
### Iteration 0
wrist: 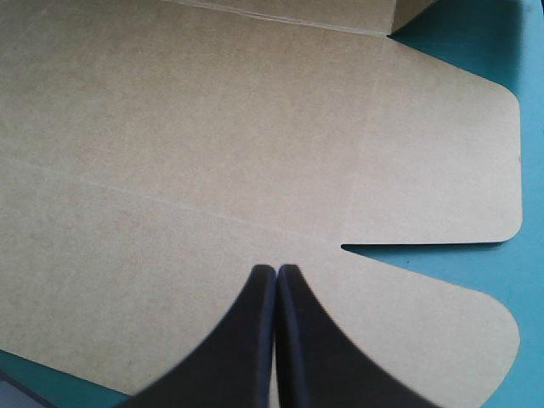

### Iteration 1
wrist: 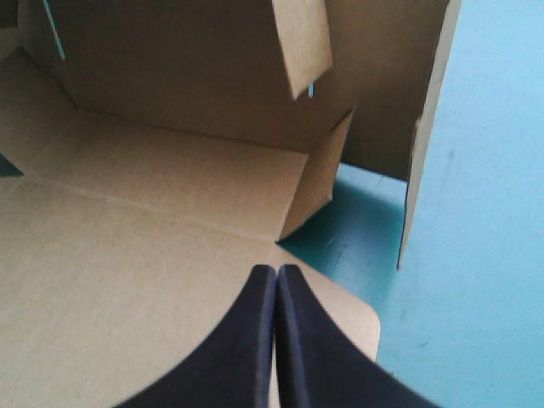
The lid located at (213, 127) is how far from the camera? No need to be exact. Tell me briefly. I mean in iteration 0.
I'd say 290 mm.
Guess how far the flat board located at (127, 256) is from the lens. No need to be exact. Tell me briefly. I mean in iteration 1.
371 mm from the camera.
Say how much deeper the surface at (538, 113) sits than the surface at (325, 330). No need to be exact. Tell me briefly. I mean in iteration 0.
Roughly 199 mm.
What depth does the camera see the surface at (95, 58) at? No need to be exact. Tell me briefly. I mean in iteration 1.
Estimated at 406 mm.
